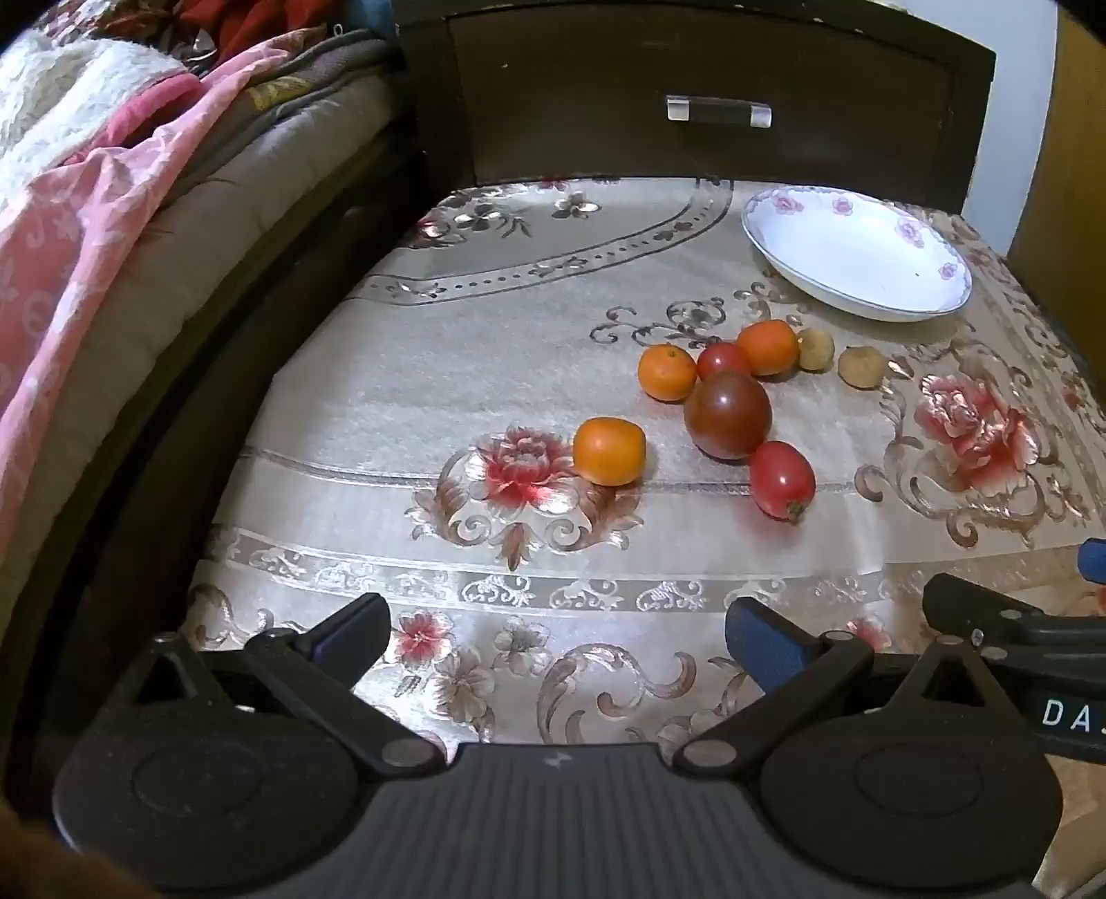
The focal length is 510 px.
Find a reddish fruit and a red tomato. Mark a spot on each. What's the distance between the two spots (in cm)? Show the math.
Reddish fruit: pixel (727, 410), depth ~ 20.9 cm
Red tomato: pixel (781, 476), depth ~ 19.8 cm
Difference in the image plane ~ 3.4 cm
Depth difference = 20.9 - 19.8 = 1.1 cm
Total distance = sqrt(difference in the image plane**2 + depth difference**2) = sqrt(3.4**2 + 1.1**2) = 3.6 cm
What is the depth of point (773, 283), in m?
0.311
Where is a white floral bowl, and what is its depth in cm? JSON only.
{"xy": [847, 247], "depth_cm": 31.8}
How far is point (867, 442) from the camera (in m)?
0.228
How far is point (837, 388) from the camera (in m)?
0.252
